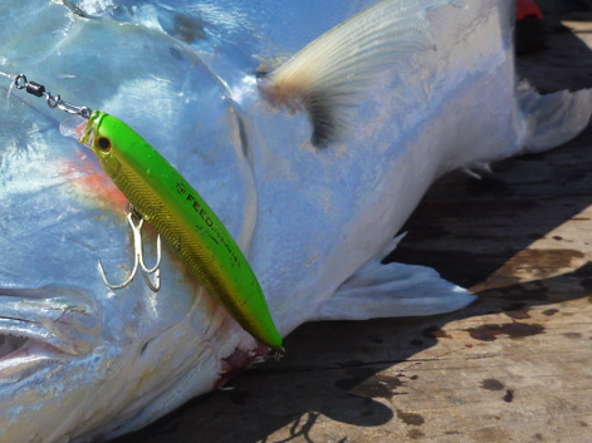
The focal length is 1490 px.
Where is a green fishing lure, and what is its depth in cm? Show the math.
Position in the image: (181, 222)
Edge pixels: (91, 114), (279, 345)
Span in the image = √((279 − 91)² + (345 − 114)²) = 298 px
Physical span ≈ 12.2 cm
Depth = focal length × physical span / span in the image = 1490 × 12.2 / 298 = 61.0 cm
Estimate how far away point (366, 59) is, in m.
0.691
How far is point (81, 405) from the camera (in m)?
0.608
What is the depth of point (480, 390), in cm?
69.0
